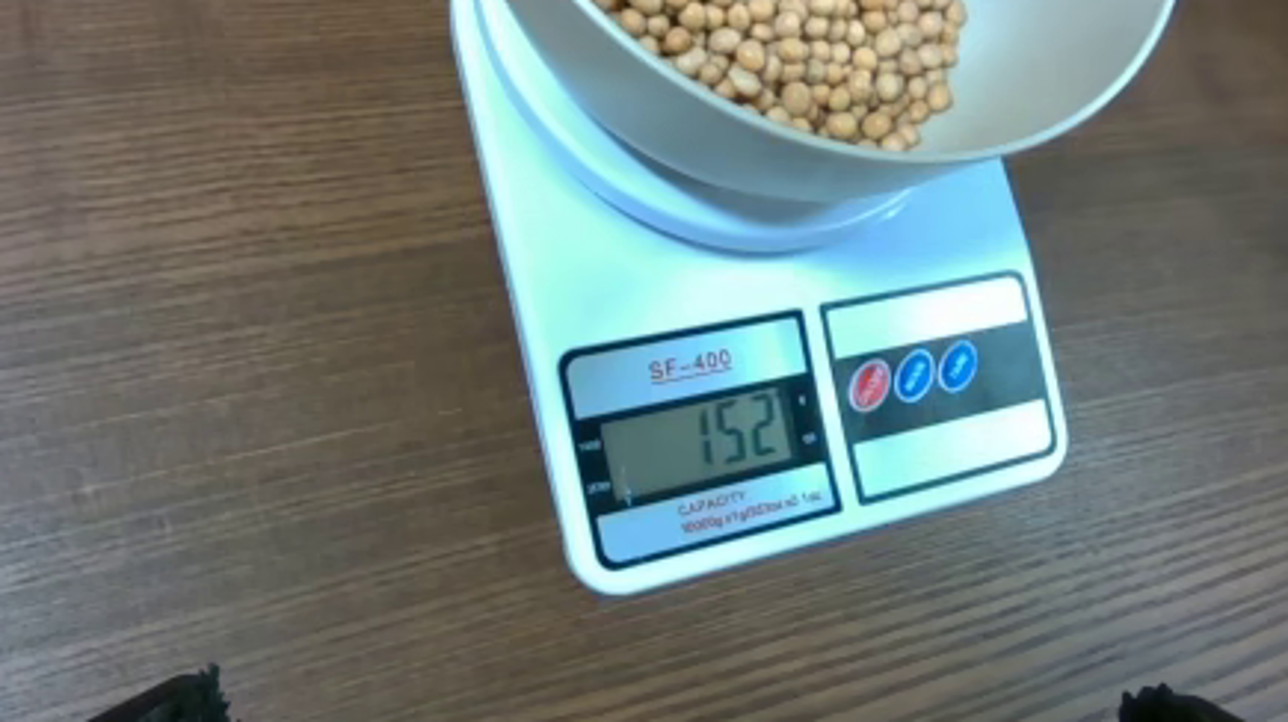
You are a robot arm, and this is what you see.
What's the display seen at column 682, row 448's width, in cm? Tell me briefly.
To fit around the display seen at column 682, row 448, the fingers should spread 2.0cm.

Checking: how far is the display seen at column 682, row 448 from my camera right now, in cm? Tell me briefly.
The camera is separated from the display seen at column 682, row 448 by 24.6cm.

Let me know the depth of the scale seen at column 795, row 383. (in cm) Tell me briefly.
In camera coordinates, the scale seen at column 795, row 383 has a depth of 25.7cm.

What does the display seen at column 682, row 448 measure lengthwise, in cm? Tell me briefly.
At its longest, the display seen at column 682, row 448 measures roughly 4.9cm.

